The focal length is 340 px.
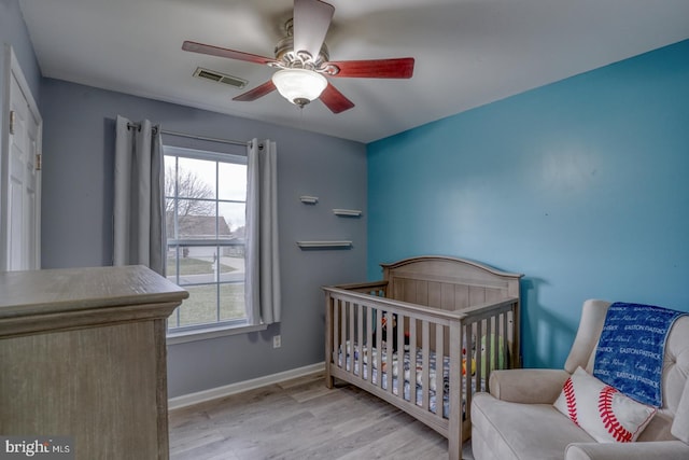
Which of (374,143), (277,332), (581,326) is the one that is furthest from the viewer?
(374,143)

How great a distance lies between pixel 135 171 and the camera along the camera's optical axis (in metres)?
2.47

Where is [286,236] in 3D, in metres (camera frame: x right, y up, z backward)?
(-0.55, -0.06, -3.24)

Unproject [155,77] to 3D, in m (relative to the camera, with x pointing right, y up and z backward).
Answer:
(-1.25, 1.01, -2.26)

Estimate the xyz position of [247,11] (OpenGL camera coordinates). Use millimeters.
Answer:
(-451, 1012, -1580)

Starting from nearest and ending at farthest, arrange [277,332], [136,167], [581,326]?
[581,326]
[136,167]
[277,332]

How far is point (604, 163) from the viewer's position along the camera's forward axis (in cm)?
210

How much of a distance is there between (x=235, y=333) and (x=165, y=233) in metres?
1.02

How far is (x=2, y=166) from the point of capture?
128 cm

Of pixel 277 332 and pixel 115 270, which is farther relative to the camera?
pixel 277 332

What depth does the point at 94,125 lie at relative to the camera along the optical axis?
240cm

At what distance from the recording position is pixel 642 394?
5.02 ft

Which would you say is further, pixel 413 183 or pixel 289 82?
pixel 413 183

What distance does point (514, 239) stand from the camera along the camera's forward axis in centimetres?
255

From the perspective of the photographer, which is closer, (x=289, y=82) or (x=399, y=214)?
(x=289, y=82)

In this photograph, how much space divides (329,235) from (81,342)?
305cm

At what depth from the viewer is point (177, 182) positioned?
2752mm

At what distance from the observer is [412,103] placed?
8.82 ft

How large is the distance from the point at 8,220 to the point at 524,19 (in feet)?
8.05

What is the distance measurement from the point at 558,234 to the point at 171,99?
2971 mm

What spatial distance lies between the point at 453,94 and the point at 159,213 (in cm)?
233

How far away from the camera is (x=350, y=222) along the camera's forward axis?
12.1ft

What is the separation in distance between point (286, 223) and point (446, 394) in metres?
1.95
